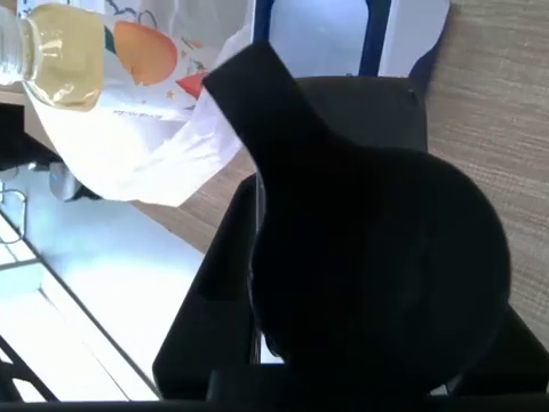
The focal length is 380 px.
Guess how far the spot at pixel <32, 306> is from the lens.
93.2 inches

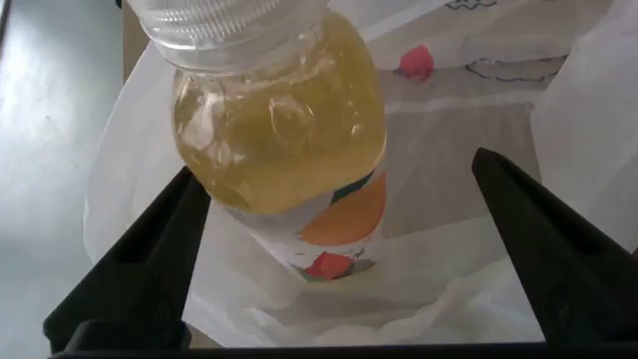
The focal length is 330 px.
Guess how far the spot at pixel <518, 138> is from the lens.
6.9 inches

